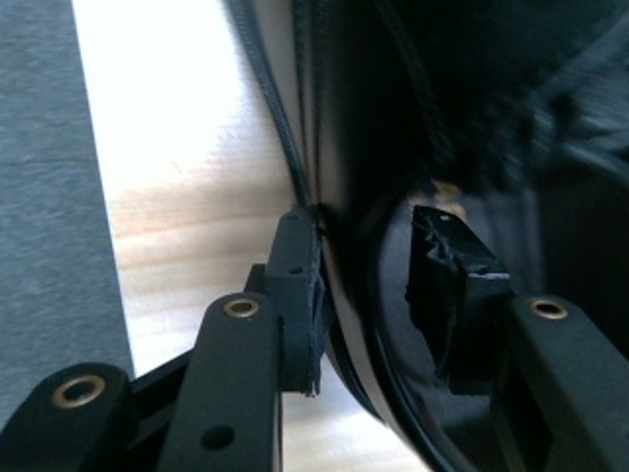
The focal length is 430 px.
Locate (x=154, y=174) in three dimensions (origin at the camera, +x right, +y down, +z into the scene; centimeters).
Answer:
(-5.7, -2.2, 15.3)

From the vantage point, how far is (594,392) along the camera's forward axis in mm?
55

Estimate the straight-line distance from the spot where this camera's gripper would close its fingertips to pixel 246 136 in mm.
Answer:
69

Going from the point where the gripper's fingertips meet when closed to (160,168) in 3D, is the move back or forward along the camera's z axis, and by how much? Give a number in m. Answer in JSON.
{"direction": "forward", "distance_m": 0.041}

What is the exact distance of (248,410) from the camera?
54 mm

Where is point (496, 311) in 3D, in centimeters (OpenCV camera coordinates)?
(3.4, 1.4, 7.9)

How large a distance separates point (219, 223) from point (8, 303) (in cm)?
84.3

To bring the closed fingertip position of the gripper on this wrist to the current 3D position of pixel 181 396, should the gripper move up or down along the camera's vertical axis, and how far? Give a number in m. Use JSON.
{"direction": "down", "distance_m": 0.019}

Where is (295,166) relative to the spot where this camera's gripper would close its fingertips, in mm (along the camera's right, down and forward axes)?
(-19, -28, 48)

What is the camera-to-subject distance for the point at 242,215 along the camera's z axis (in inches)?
6.32

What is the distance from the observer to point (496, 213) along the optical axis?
0.568ft

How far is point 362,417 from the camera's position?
0.626 feet

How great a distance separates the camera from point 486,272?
0.257 ft

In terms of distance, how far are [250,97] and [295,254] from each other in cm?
8.7

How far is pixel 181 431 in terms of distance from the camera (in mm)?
51

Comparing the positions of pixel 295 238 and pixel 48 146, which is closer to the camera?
pixel 295 238

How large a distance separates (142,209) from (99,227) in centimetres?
72.3

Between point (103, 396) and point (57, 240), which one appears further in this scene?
point (57, 240)

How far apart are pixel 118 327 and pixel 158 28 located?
2.657ft

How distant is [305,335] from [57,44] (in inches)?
33.24

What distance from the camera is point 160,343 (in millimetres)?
165

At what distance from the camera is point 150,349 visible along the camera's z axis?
165 mm

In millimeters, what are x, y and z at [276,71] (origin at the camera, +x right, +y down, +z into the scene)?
(-12, -52, 134)

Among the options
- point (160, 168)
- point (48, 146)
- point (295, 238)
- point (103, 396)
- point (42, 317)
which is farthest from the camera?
point (42, 317)

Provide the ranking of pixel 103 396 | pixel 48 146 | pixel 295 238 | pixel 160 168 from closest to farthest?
pixel 103 396 → pixel 295 238 → pixel 160 168 → pixel 48 146

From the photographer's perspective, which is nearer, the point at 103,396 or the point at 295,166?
the point at 103,396

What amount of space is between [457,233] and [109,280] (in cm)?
84.3
